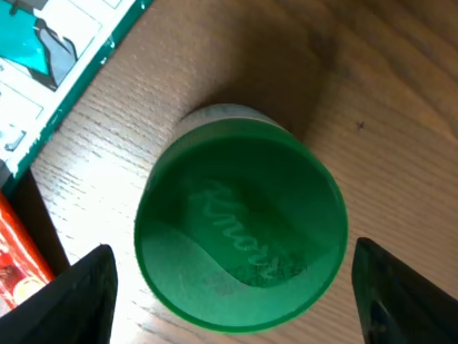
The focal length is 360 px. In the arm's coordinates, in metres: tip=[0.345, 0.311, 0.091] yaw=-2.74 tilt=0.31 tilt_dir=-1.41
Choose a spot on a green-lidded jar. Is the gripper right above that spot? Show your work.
Green-lidded jar: at (242, 220)
Spot straight below the gripper: (223, 250)
Error right in the picture: about 0.006 m
Error up in the picture: about 0.008 m
Picture right, in the arm's axes = (cos(yaw), sin(yaw)) = (cos(-2.74), sin(-2.74)) = (-0.920, -0.391)
Picture up, in the arm's axes = (-sin(yaw), cos(yaw)) = (0.391, -0.920)
Move = error right * picture right + error up * picture up = 0.006 * (-0.920, -0.391) + 0.008 * (0.391, -0.920) = (-0.002, -0.010) m
New position = tip + move = (0.345, 0.311) + (-0.002, -0.010) = (0.343, 0.301) m
Length of the move = sqrt((-0.002)^2 + (-0.010)^2) = 0.010 m
Lined up (within 0.02 m)? 0.010 < 0.02, so yes
